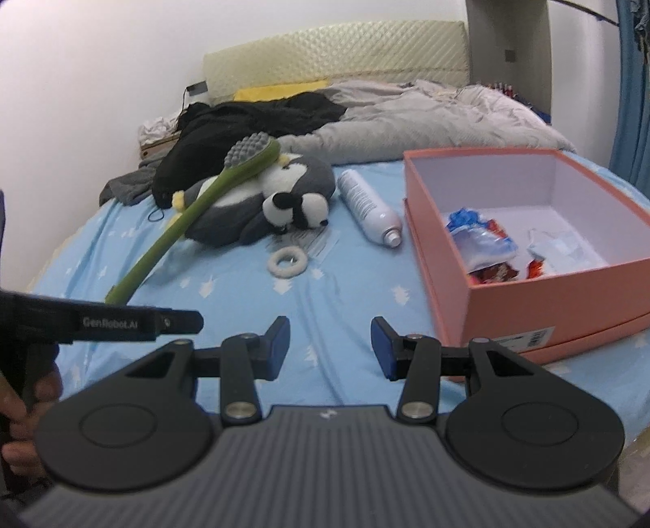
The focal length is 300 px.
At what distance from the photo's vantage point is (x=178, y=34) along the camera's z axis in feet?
5.24

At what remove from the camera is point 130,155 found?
1.62 meters

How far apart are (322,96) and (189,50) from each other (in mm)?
1515

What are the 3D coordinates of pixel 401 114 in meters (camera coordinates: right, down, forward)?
(0.193, -0.368, 0.737)

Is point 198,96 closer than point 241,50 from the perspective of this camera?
No

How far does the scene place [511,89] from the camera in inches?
62.81

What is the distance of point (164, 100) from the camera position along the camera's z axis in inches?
70.07

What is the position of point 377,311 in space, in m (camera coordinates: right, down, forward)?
(0.056, 0.072, 0.350)

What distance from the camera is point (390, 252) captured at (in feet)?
1.45

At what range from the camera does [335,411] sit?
56 millimetres

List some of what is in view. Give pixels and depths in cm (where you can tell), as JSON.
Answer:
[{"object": "white pouch", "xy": [561, 248], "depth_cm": 35.3}, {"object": "long green back brush", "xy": [191, 215], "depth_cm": 46.6}, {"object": "open orange box", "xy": [528, 301], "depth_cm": 18.8}, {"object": "grey penguin plush", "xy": [260, 203]}, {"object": "grey duvet", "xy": [427, 122], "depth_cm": 70.3}, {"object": "white spray bottle", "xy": [368, 207], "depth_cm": 46.6}]

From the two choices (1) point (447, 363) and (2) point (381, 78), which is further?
(2) point (381, 78)

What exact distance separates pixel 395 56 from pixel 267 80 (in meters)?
0.87

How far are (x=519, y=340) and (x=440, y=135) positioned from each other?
0.61 metres

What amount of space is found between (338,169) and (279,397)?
590 mm

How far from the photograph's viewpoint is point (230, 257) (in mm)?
491

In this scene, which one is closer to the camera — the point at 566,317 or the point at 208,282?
the point at 566,317

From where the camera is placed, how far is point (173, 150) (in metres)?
0.74
